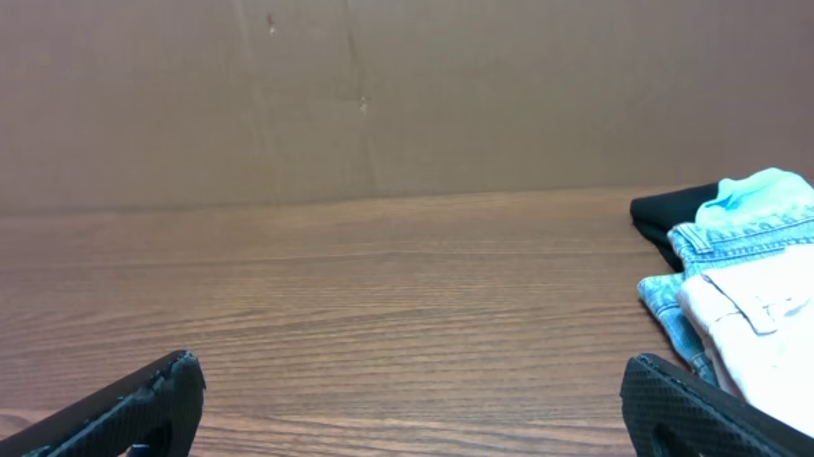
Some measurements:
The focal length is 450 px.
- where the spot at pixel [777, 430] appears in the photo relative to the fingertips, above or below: Below
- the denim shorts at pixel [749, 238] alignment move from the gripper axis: Right 27.4cm, down 10.0cm
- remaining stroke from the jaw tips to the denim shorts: 25.1cm
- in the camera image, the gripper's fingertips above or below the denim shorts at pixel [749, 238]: Below
